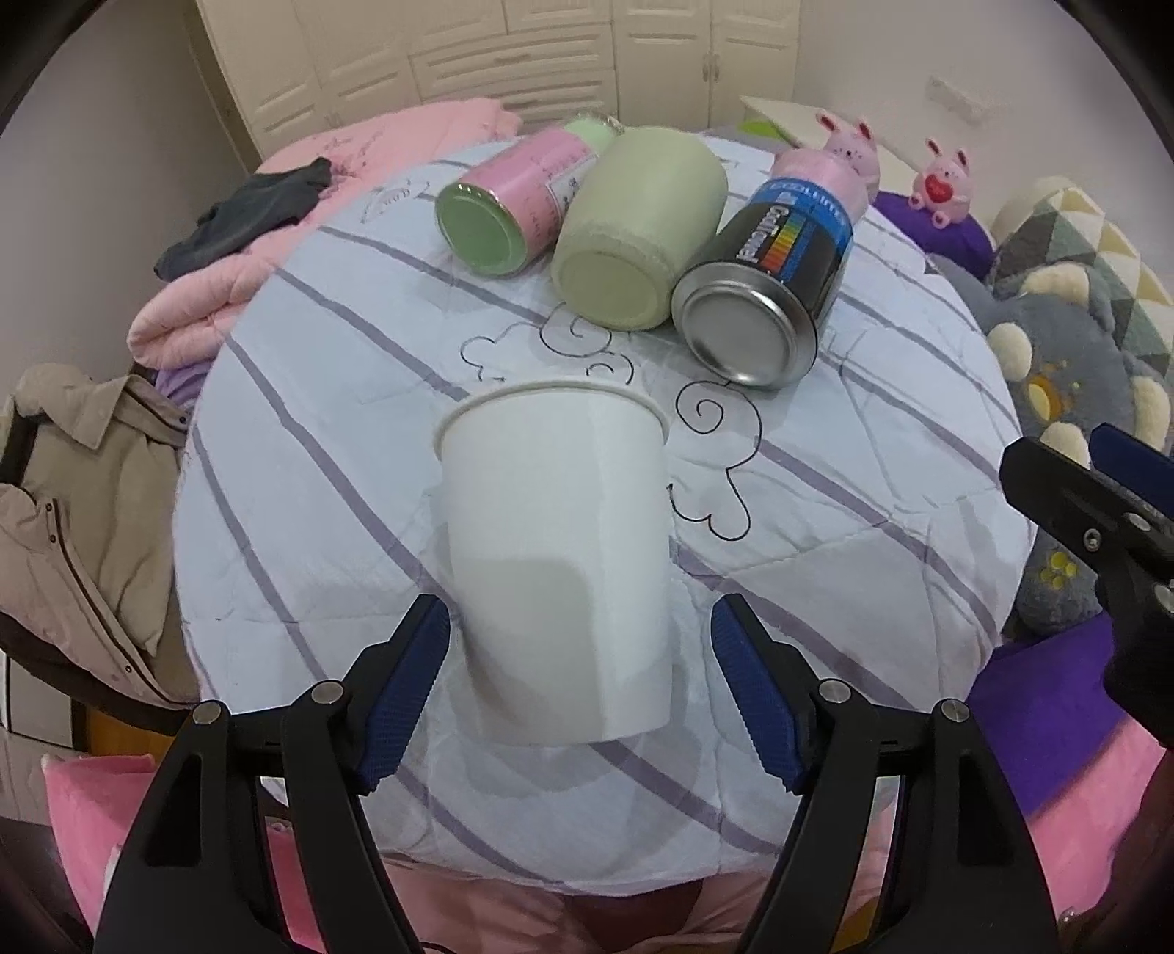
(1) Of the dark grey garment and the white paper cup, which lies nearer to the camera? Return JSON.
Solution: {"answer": "white paper cup"}
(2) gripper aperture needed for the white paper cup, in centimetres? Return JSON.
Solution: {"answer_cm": 5.7}
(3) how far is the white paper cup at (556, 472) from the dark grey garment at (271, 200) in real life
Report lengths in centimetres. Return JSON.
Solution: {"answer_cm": 101.7}
